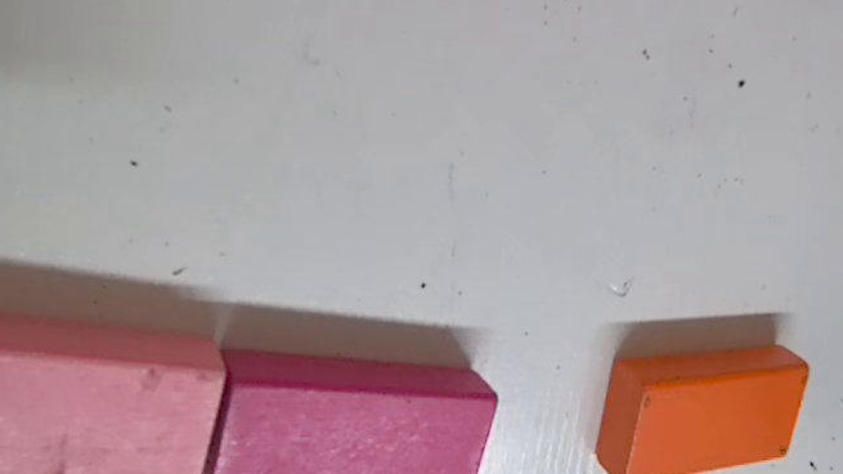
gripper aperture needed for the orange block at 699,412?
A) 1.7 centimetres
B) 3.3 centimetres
B
